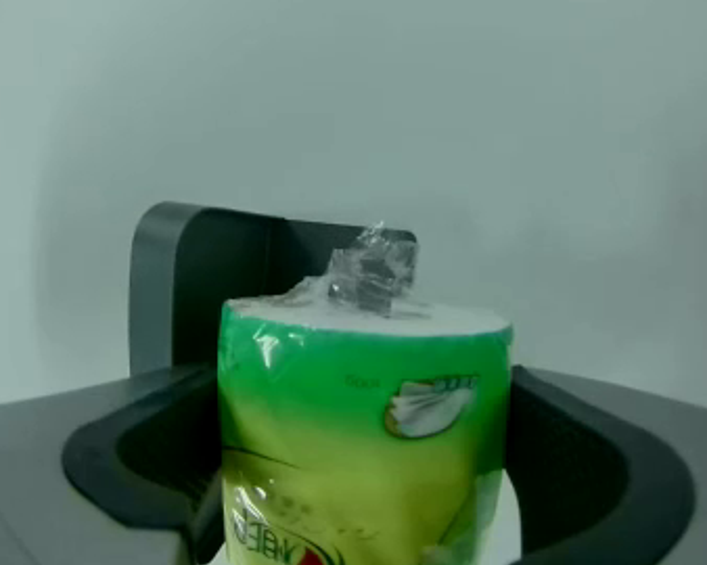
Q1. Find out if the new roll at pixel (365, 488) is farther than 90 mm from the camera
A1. no

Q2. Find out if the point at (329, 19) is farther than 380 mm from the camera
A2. no

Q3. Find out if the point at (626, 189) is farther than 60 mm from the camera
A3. yes

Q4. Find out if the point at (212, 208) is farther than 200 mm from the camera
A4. no

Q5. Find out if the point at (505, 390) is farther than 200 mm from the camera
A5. no

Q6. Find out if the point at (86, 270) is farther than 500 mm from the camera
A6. no

